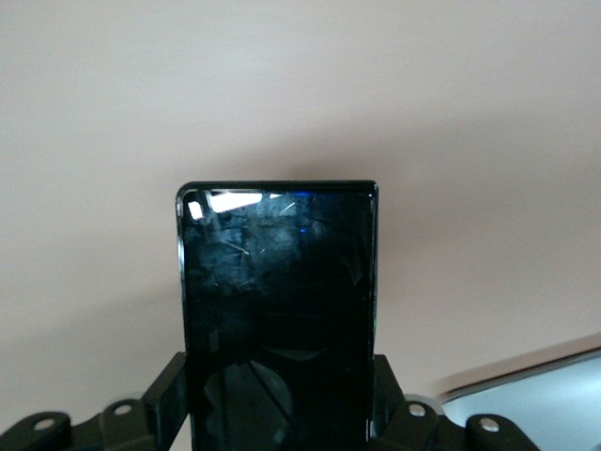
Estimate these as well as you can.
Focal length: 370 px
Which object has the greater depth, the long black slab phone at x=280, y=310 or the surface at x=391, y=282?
The surface at x=391, y=282.
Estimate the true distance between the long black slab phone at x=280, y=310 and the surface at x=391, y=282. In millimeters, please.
184 mm.
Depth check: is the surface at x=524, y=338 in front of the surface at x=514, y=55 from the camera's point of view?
No.
